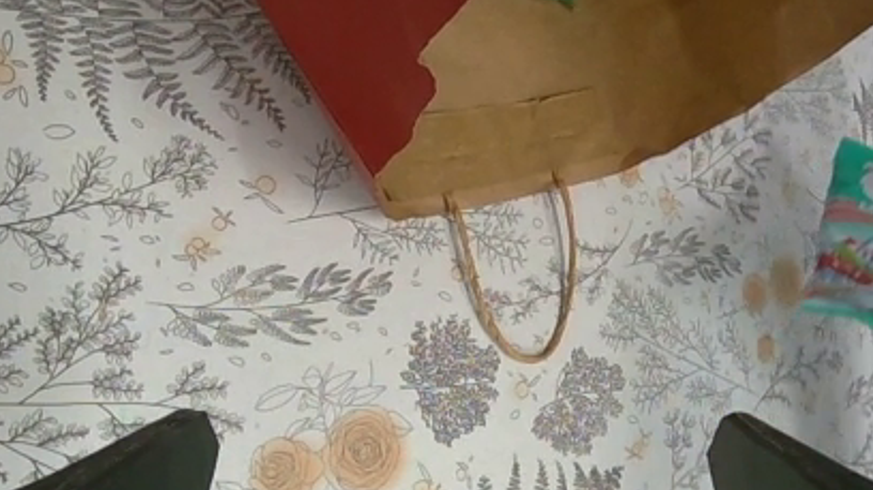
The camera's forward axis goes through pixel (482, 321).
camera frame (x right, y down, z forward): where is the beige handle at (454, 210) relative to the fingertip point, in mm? -9, -73, 268
